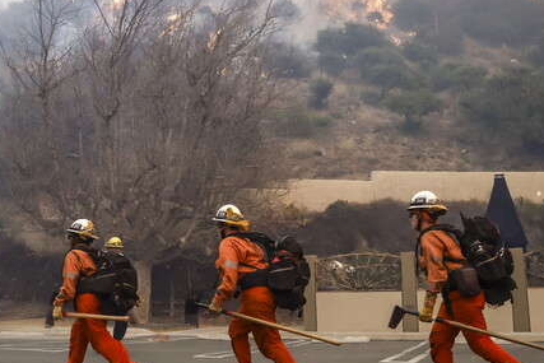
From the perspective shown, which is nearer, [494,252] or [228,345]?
[494,252]

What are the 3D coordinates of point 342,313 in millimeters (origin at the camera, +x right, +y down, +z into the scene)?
(1808, 3422, 20756)

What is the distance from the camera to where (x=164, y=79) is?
24.7 meters

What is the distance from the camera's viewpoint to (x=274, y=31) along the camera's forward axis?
86.0 feet

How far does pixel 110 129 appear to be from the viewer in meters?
24.9

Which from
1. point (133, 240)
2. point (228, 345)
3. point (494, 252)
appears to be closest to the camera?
point (494, 252)

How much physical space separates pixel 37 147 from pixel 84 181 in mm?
1801

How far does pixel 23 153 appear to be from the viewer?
79.5 feet

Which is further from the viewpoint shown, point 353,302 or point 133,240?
point 133,240

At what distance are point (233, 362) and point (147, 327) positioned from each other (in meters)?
13.3

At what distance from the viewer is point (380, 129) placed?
64190 millimetres

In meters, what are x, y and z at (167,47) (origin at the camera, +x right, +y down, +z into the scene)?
(-3.31, -4.24, 25.15)

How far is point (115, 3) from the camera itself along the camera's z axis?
26912mm

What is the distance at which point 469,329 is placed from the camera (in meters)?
6.83

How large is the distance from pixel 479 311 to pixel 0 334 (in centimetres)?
1739

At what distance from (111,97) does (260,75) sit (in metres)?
4.99

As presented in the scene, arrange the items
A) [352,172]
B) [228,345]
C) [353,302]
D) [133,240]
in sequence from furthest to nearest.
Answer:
1. [352,172]
2. [133,240]
3. [353,302]
4. [228,345]

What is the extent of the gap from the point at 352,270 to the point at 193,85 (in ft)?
26.4

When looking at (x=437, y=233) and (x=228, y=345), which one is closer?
(x=437, y=233)

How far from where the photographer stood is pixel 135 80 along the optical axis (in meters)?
25.1

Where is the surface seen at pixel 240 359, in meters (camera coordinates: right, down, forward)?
(-0.31, 1.71, 7.69)

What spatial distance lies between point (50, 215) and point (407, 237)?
16.3 meters

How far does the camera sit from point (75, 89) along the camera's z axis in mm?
24786
